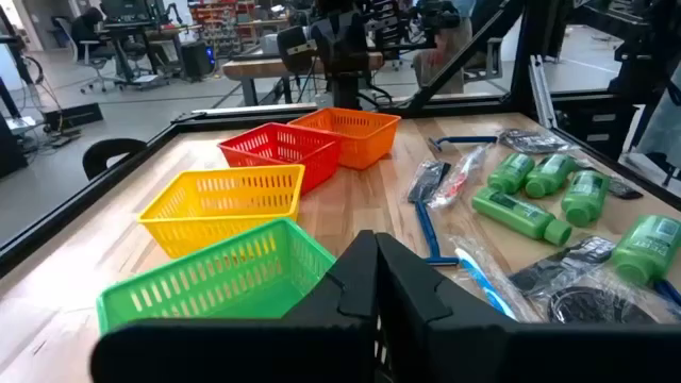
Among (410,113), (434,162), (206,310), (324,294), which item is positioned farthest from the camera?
(410,113)

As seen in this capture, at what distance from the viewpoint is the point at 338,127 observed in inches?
27.84

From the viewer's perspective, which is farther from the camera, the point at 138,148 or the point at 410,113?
the point at 410,113

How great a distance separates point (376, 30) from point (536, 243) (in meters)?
0.38

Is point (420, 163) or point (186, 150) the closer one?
point (420, 163)

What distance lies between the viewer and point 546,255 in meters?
0.37

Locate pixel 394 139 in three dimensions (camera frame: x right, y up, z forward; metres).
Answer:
(0.103, 0.111, 0.696)

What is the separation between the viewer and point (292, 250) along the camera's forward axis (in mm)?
335

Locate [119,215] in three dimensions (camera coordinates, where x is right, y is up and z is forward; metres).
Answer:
(-0.331, -0.031, 0.507)

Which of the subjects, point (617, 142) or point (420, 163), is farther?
point (617, 142)

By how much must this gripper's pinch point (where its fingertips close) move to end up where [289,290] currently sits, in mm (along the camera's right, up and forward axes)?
(-62, -76, 230)

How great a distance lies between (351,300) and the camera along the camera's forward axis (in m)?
0.06

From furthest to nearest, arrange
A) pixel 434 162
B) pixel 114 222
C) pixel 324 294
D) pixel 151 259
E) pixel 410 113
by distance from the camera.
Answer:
pixel 410 113 → pixel 434 162 → pixel 114 222 → pixel 151 259 → pixel 324 294

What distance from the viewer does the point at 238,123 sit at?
84.7 cm

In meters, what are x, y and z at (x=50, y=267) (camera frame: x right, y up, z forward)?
(-0.348, -0.087, 0.406)

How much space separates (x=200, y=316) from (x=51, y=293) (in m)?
0.19

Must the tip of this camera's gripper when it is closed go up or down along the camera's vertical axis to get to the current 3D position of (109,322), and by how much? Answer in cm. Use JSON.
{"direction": "down", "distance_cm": 7.4}

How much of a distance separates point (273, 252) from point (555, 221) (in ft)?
1.01

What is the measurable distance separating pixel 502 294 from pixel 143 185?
0.57 meters

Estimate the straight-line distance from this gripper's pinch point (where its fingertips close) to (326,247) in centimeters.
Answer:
29.8

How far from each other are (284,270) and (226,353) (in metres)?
0.32

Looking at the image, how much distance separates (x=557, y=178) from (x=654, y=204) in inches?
4.53

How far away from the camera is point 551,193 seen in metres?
0.47

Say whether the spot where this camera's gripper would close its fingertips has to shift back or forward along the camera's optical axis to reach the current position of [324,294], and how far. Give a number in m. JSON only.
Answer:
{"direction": "back", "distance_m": 0.043}

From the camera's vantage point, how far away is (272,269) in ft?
1.13

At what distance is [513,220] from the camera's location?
398 mm

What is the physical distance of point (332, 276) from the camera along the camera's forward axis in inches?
2.94
